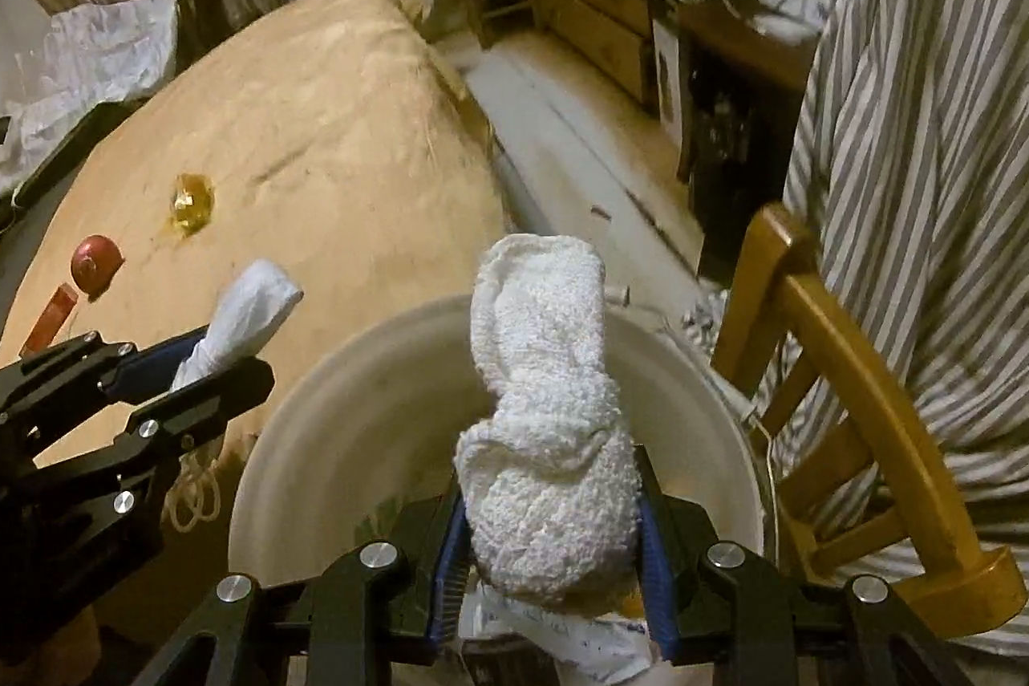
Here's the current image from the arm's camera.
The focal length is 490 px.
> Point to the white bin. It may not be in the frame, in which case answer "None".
(x=297, y=432)
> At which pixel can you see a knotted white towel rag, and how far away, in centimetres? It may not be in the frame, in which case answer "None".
(x=546, y=432), 9.7 cm
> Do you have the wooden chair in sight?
Yep.
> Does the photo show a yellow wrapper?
Yep.
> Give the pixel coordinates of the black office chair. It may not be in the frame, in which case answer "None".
None
